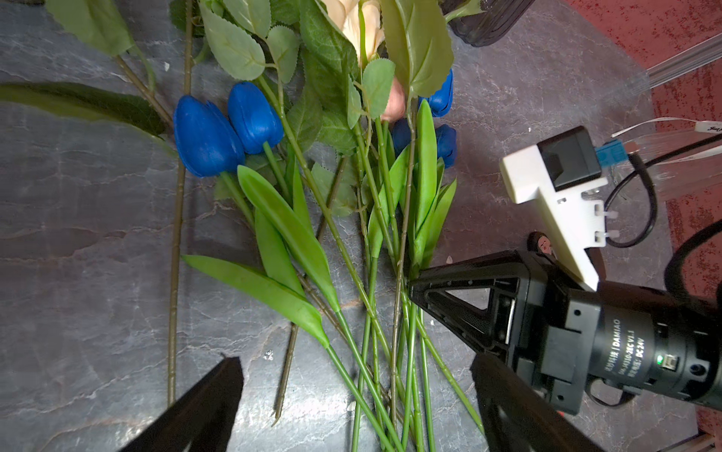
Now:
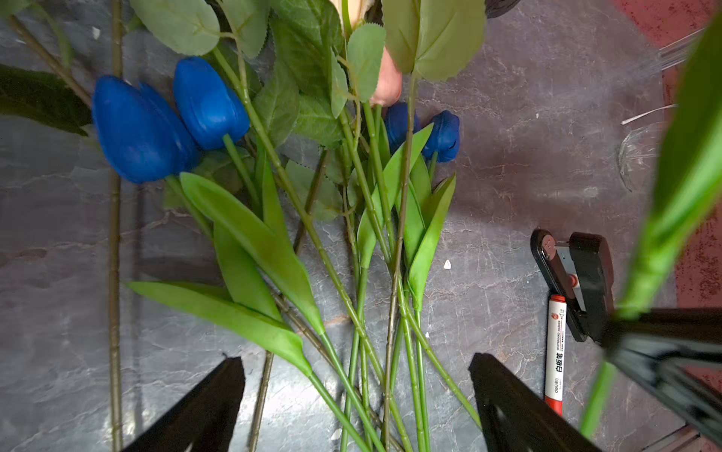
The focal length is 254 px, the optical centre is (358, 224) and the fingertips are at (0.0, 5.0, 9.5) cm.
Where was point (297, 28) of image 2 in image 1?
[323, 59]
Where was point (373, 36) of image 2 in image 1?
[384, 67]
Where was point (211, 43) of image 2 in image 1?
[258, 71]
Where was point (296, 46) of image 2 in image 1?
[322, 73]
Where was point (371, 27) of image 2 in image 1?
[383, 60]
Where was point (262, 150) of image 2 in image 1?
[292, 155]
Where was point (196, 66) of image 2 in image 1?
[247, 88]
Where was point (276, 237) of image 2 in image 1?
[303, 225]
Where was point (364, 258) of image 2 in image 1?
[374, 249]
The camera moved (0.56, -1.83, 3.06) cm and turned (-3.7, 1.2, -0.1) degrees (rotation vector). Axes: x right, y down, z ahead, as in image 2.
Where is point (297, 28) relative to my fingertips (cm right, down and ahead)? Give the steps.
Match in image 1: (323, 59)
Lens distortion: small
Corrected for the turn = (323, 59) rotated by (3.7, -1.2, 0.1) degrees = (316, 34)
Parallax in x = 316 - 297 = 19 px
Pixels from centre = 316 - 358 = -42 px
Depth = (focal length * move right - pixels from centre * move ahead) / parallax = (254 * 0.56 - (-42) * 3.06) / 19 = (142.24 - (-128.52)) / 19 = 270.76 / 19 = 14.3 cm
Right of the camera ≈ -3.4 cm
Down from the camera ≈ -10.4 cm
From the fingertips = (right, down, depth) - fingertips = (-3.4, -10.4, 14.3) - (0.0, 5.0, 9.5) = (-3.4, -15.4, 4.8) cm
If I closed now, would that point be between the fingertips? no
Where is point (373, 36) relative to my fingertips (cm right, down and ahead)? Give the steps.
Match in image 1: (384, 67)
Lens distortion: small
Corrected for the turn = (384, 67) rotated by (3.7, -1.2, 0.1) degrees = (380, 44)
Parallax in y = 44 - 36 = 8 px, too small to triangulate
Depth ≈ 16.6 cm
Right of the camera ≈ 1.0 cm
Down from the camera ≈ -11.5 cm
From the fingertips = (right, down, depth) - fingertips = (1.0, -11.5, 16.6) - (0.0, 5.0, 9.5) = (1.0, -16.5, 7.1) cm
If I closed now, would that point be between the fingertips? no
